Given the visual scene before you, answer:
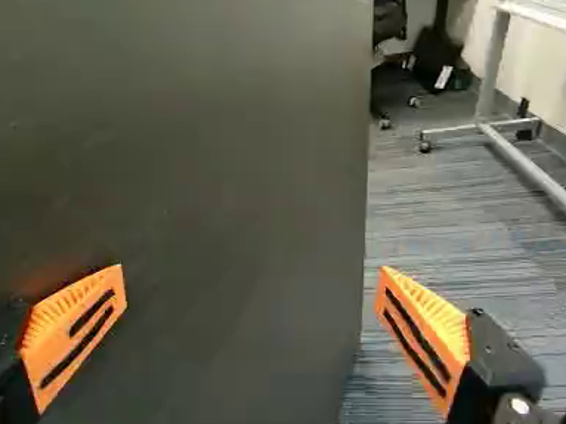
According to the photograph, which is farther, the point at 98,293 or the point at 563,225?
the point at 563,225

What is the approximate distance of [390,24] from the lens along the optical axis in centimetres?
200.5

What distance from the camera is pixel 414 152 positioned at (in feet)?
6.43

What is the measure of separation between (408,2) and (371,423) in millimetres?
2829

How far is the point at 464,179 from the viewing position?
1729 mm

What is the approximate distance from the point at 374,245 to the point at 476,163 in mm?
780

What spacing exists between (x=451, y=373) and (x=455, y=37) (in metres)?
3.06

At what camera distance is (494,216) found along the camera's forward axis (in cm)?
151.7

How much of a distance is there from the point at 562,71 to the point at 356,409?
1.72 m

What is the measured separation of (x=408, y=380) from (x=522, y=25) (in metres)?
1.91

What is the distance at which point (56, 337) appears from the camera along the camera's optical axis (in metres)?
0.13

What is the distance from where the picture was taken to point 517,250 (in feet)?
4.49

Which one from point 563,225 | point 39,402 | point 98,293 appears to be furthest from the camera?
point 563,225

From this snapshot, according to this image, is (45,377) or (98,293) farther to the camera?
(98,293)

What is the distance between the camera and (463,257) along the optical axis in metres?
1.36

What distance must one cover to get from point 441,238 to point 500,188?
44.3 centimetres

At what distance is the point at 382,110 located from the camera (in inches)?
91.54

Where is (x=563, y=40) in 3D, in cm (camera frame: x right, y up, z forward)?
(123.0, 76.3, 167.8)

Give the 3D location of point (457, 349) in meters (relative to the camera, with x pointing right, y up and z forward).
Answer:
(0.059, -0.047, 0.131)

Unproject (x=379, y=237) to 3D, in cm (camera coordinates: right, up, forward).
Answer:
(37.5, -9.5, 148.0)

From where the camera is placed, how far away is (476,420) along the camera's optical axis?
0.391 ft

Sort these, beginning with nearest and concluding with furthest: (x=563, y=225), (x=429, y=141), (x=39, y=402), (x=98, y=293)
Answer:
1. (x=39, y=402)
2. (x=98, y=293)
3. (x=563, y=225)
4. (x=429, y=141)

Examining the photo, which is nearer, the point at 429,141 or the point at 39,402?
the point at 39,402
